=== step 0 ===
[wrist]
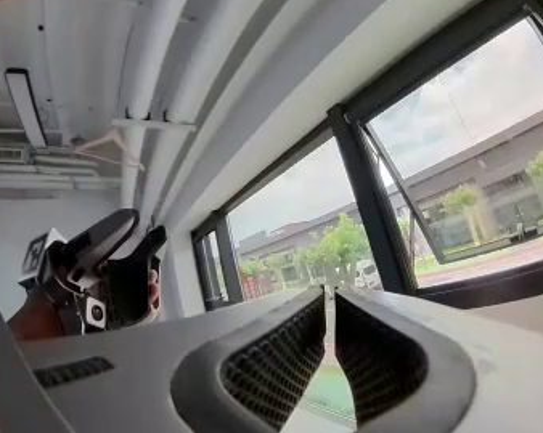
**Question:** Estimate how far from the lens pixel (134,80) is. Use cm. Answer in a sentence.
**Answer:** Pixel (134,80) sits about 89.7 centimeters away.

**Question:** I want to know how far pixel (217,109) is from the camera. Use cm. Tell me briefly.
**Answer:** Roughly 120.0 centimeters from the viewpoint.

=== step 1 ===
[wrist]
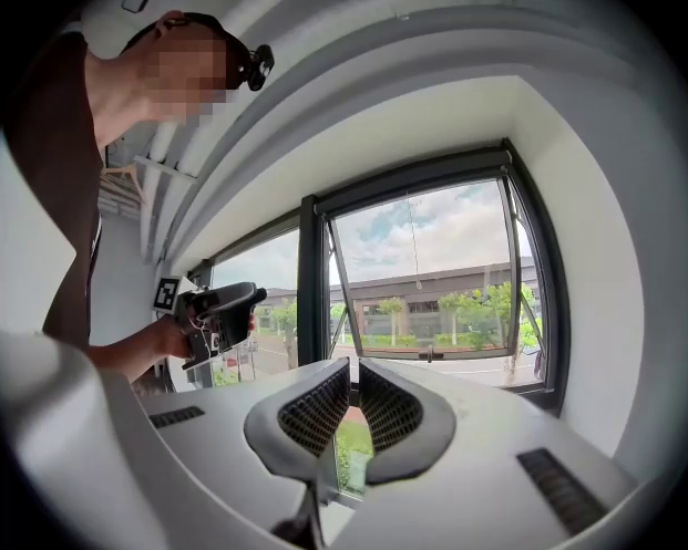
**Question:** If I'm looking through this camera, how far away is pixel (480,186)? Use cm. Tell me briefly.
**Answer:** Looks like 51.9 centimeters.

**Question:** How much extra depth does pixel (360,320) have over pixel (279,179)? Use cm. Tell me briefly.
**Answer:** About 20.5 centimeters.

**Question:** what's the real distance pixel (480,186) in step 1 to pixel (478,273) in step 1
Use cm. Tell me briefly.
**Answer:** About 36.7 centimeters.

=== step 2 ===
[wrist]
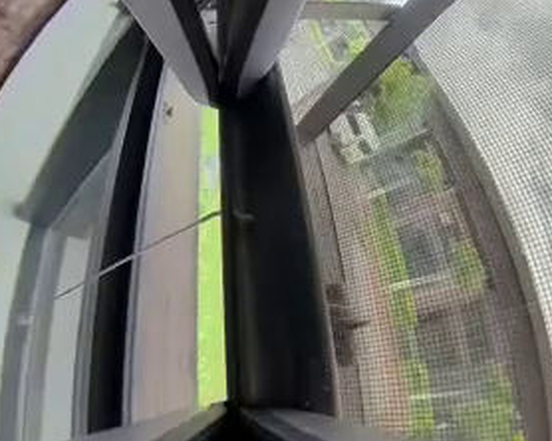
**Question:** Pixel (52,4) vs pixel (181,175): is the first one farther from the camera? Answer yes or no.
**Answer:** Yes

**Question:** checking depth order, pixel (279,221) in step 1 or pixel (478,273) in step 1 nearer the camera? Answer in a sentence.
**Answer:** Pixel (478,273) in step 1 is the nearer one.

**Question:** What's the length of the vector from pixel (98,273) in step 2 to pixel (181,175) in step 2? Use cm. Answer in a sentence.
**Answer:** It's about 17.6 centimeters.

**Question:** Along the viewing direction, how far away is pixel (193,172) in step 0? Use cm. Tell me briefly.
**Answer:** Estimated at 183.5 centimeters.

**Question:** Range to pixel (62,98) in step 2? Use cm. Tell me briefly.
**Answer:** Estimated at 109.4 centimeters.

